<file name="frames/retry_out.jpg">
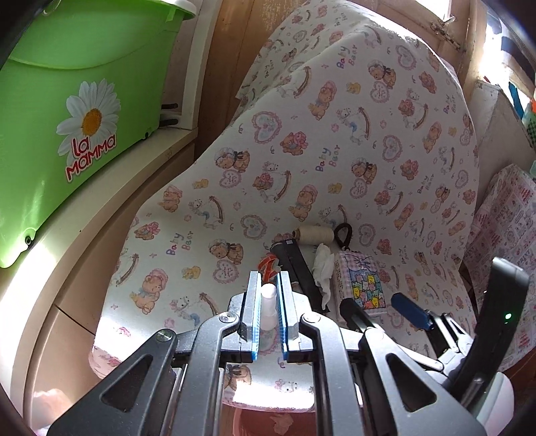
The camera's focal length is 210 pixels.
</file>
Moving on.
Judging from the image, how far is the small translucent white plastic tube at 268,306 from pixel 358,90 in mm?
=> approx. 241 mm
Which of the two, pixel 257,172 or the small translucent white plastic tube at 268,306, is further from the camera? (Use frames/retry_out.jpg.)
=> pixel 257,172
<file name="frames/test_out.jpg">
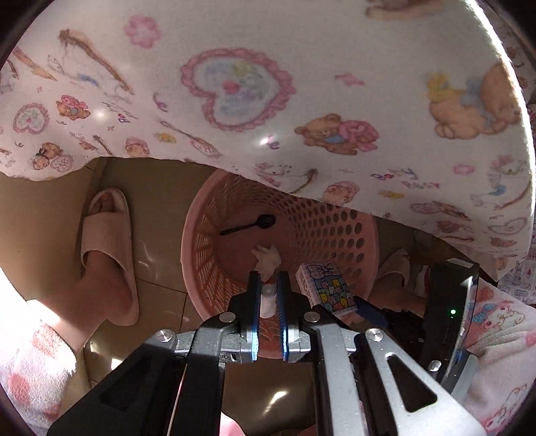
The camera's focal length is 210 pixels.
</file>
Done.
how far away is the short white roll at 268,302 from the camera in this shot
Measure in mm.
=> approx. 122 mm
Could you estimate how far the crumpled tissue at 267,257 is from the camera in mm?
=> approx. 417 mm
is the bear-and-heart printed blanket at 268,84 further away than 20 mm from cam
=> yes
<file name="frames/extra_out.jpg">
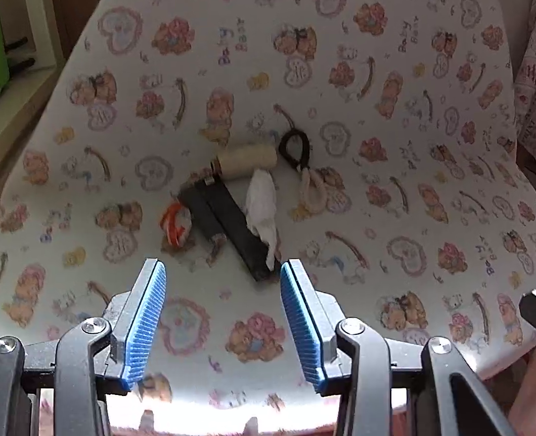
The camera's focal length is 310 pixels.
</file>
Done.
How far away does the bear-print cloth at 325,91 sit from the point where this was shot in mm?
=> approx. 258 mm
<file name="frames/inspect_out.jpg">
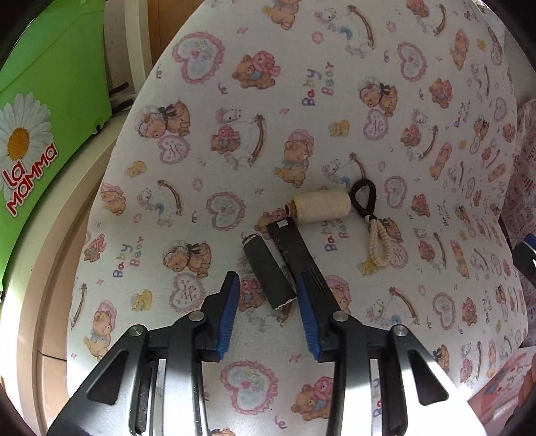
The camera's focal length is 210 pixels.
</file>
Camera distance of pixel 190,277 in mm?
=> approx. 133 mm
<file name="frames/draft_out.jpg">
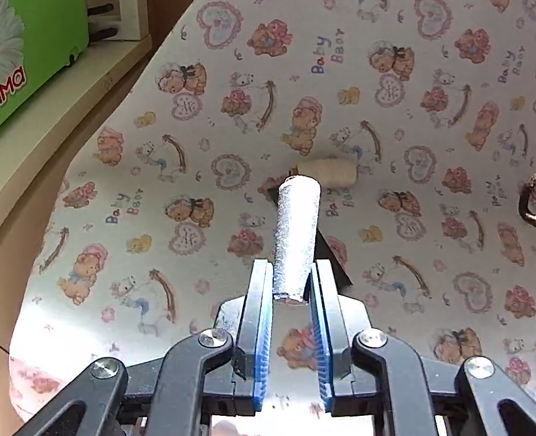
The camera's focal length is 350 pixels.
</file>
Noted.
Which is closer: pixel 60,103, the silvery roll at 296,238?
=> the silvery roll at 296,238
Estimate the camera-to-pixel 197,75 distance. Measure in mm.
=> approx. 245 mm
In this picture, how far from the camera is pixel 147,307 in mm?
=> approx. 209 mm
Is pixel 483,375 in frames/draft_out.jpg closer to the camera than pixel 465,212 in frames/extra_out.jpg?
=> yes
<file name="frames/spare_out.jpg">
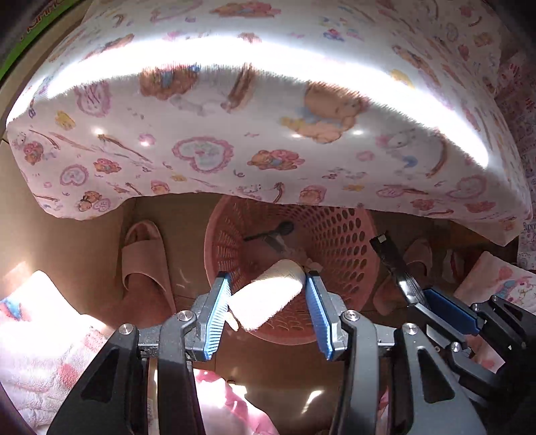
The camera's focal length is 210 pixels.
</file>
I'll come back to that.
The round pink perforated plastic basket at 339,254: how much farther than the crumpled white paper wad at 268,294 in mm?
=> approx. 256 mm
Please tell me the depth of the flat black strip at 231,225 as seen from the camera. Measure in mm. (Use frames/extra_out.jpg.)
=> approx. 216 mm
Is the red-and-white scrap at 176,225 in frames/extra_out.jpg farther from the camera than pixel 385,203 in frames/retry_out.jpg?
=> no
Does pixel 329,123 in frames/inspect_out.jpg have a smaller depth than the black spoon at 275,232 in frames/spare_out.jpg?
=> yes
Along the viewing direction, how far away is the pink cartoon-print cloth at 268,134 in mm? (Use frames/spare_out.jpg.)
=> approx. 84 mm
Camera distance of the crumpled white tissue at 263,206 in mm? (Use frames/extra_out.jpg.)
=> approx. 193 mm
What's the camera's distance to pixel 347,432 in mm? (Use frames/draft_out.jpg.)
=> approx. 166 mm
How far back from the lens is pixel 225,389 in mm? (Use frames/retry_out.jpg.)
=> approx. 119 mm
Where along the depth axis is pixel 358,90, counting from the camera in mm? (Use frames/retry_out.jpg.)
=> approx. 186 mm
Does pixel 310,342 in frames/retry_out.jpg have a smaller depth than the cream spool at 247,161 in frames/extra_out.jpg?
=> yes
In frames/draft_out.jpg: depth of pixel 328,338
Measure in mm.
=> approx. 86 mm
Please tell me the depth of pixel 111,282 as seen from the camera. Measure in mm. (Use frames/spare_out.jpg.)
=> approx. 332 mm
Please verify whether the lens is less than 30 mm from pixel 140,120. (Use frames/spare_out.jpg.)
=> no
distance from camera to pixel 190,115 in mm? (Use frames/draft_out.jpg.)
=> approx. 275 mm
